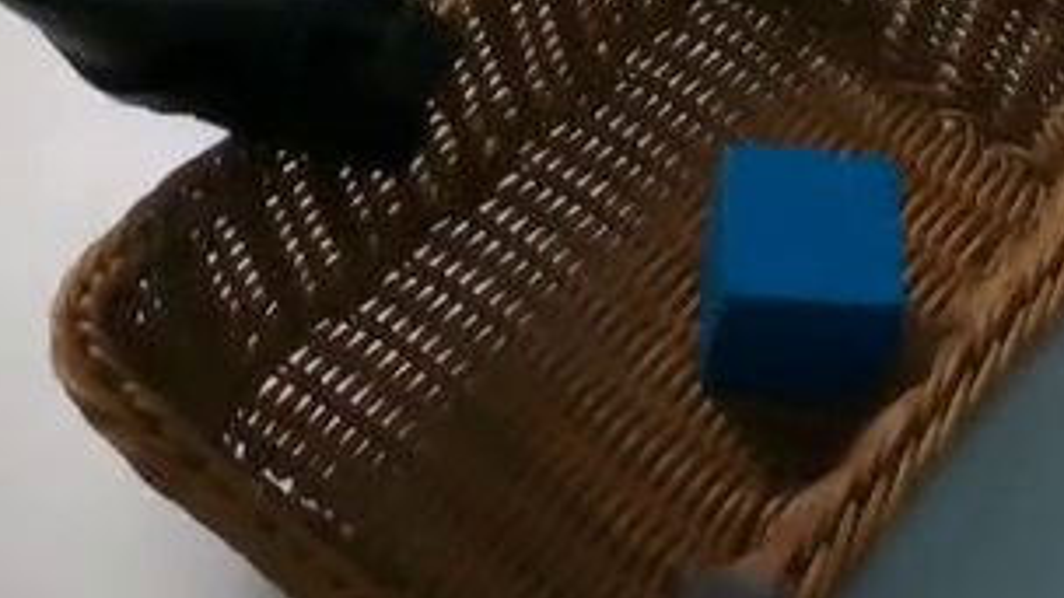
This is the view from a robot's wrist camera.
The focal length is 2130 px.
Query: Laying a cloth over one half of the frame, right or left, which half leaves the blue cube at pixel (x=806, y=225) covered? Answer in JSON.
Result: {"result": "right"}
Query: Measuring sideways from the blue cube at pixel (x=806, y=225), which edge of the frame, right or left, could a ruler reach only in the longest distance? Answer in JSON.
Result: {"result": "left"}
